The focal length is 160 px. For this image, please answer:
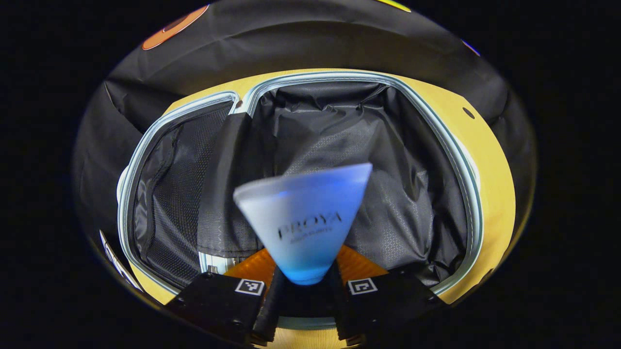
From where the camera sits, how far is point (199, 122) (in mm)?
189

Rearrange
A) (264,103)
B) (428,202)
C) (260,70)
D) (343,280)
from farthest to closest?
(260,70)
(264,103)
(428,202)
(343,280)

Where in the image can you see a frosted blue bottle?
[303, 218]

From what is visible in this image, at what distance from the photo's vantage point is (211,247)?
0.302 feet

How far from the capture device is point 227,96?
177 mm

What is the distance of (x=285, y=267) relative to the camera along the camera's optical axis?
7.9cm

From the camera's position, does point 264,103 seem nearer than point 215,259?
No

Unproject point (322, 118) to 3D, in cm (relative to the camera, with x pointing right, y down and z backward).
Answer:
(1.9, -9.6, -21.3)

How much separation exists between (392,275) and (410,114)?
0.705 feet

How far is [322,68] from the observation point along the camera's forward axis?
308mm

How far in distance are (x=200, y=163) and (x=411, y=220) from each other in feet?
0.914

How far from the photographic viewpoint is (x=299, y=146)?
7.63 inches

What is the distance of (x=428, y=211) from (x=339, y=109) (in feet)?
0.711

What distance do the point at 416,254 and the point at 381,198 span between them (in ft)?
0.344

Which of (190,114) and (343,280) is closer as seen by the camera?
(343,280)

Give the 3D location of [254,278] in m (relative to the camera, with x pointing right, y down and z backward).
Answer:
(-0.034, 0.073, -0.072)

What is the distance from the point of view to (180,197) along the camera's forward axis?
143 mm

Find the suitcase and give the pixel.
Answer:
[451,145]

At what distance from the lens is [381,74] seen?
0.165 meters
